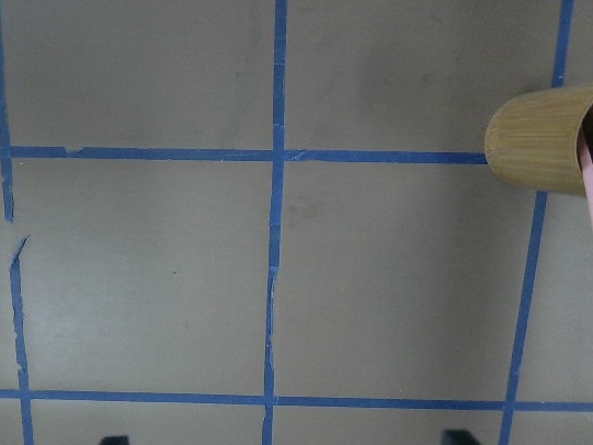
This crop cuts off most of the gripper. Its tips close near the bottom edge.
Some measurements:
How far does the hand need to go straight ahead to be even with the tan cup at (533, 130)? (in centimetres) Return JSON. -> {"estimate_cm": 22.7}
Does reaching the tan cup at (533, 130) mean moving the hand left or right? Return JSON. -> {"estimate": "right"}
